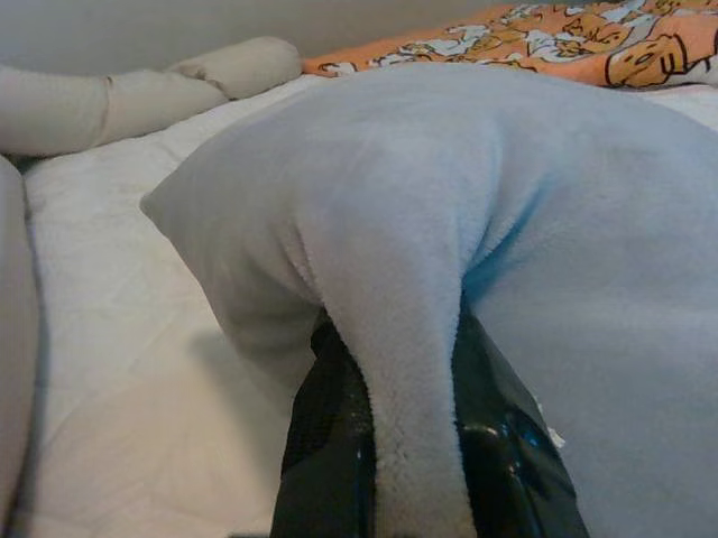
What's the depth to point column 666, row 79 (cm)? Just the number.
73.7
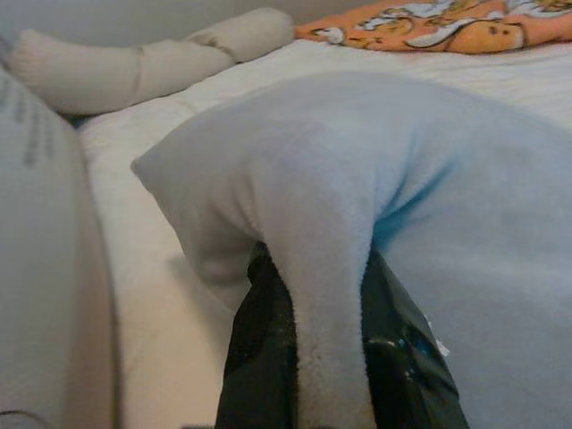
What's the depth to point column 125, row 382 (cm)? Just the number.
31.1
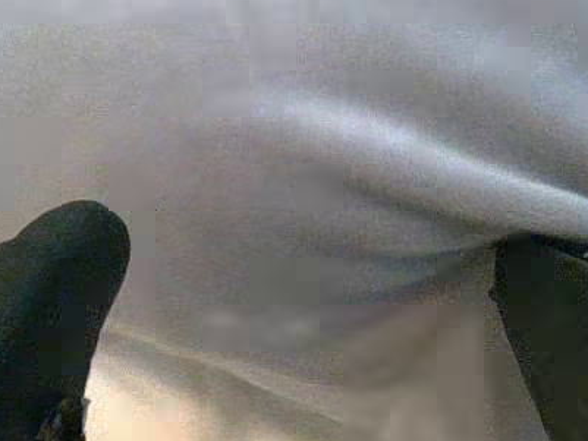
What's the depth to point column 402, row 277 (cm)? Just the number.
10.3
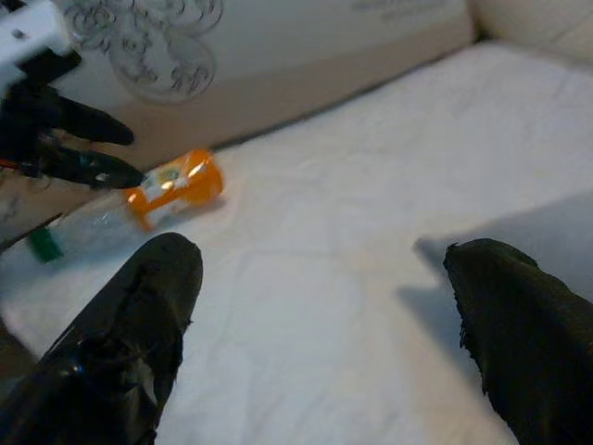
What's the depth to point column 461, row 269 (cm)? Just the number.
9.3
